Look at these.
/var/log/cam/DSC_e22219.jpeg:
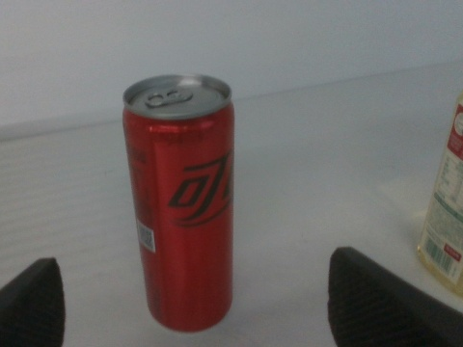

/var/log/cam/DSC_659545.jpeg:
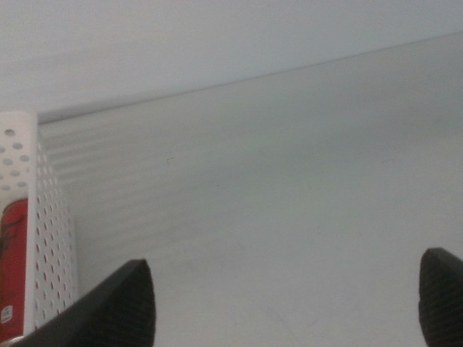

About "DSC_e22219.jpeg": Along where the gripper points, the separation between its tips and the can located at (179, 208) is 9.1 cm.
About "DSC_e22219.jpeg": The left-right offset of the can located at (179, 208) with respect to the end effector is 0.6 cm left.
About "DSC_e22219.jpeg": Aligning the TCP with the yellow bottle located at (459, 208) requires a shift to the right.
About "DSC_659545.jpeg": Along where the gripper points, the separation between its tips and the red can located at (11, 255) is 23.9 cm.
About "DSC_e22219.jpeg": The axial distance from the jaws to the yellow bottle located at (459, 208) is 14.8 cm.
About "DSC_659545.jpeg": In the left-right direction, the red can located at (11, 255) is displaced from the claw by 24.0 cm left.
